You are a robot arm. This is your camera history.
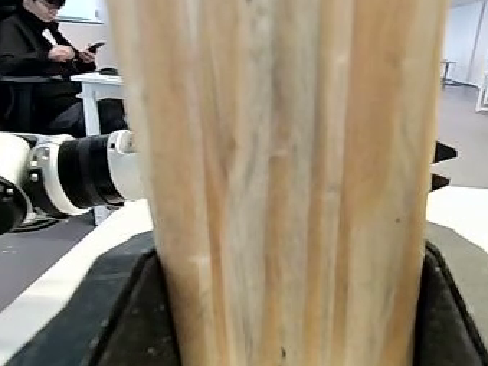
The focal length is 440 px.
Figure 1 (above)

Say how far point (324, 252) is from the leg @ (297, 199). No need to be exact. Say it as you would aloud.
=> One centimetre
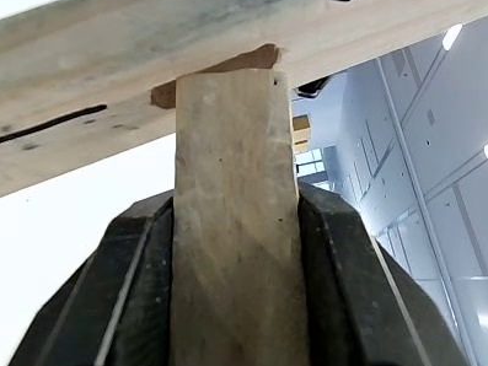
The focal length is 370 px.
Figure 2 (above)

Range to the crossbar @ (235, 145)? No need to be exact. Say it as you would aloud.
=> Nine centimetres
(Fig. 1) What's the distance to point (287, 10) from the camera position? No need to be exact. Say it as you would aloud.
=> Six centimetres
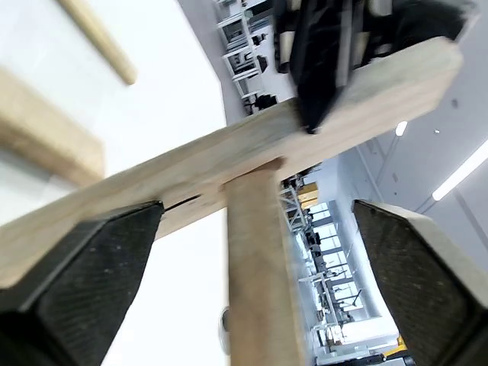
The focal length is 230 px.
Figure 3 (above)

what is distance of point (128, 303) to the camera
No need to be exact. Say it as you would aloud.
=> Seven centimetres
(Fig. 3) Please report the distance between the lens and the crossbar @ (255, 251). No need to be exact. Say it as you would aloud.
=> Ten centimetres
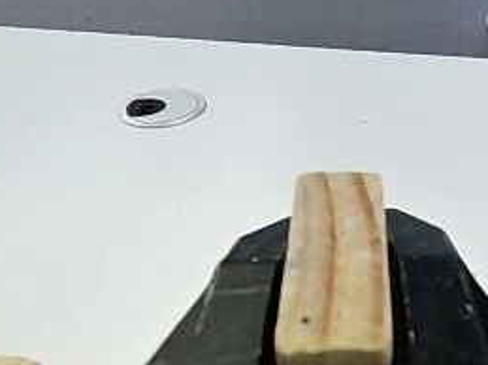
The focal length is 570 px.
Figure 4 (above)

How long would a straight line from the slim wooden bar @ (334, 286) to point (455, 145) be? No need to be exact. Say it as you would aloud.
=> Twenty-seven centimetres
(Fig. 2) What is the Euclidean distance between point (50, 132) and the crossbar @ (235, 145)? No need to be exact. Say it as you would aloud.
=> Four centimetres
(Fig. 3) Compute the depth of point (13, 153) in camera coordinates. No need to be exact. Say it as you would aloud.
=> Fourteen centimetres
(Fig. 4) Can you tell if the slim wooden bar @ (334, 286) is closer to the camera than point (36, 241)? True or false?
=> True
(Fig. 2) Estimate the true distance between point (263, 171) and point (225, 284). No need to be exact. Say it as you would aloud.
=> Three centimetres
